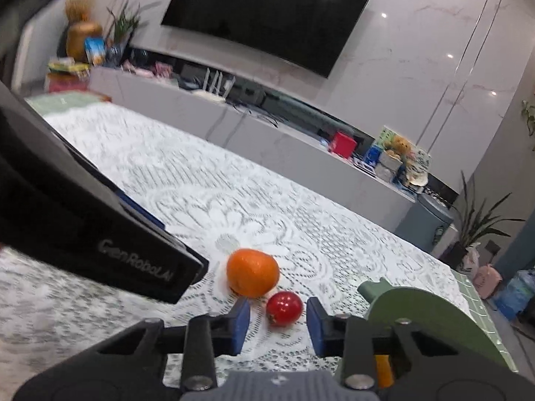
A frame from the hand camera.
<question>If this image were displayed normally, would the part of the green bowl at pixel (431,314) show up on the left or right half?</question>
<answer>right</answer>
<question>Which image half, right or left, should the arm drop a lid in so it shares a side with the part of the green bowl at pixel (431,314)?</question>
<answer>right</answer>
